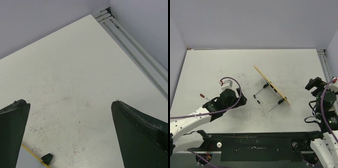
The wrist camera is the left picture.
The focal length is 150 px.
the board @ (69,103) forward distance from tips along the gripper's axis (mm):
162
